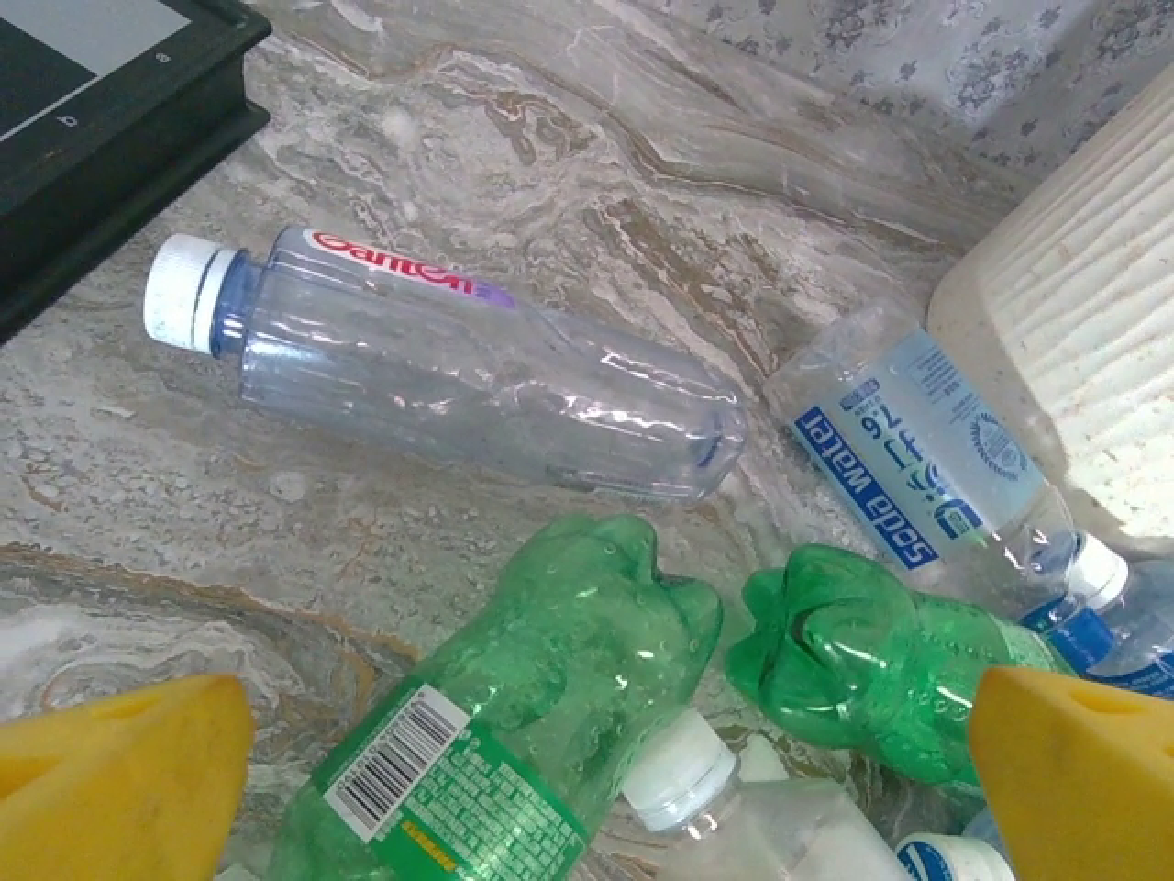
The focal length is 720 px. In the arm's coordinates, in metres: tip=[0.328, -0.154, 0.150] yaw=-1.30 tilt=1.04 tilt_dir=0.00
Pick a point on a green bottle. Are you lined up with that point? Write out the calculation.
Green bottle: pixel (531, 707)
Going straight down, the gripper lands at: (463, 771)
Error right in the image ~ 0.014 m
Error up in the image ~ 0.015 m
Image right, in the arm's axes = (cos(yaw), sin(yaw)) = (cos(-1.30), sin(-1.30)) = (0.267, -0.964)
Image up, in the arm's axes = (-sin(yaw), cos(yaw)) = (0.964, 0.267)
Move = error right * image right + error up * image up = 0.014 * (0.267, -0.964) + 0.015 * (0.964, 0.267) = (0.018, -0.009) m
New position = tip + move = (0.328, -0.154) + (0.018, -0.009) = (0.346, -0.163) m
Length of the move = sqrt(0.018**2 + (-0.009)**2) = 0.02012 m
Lined up (within 0.02 m)? 0.02012 >= 0.02, so no
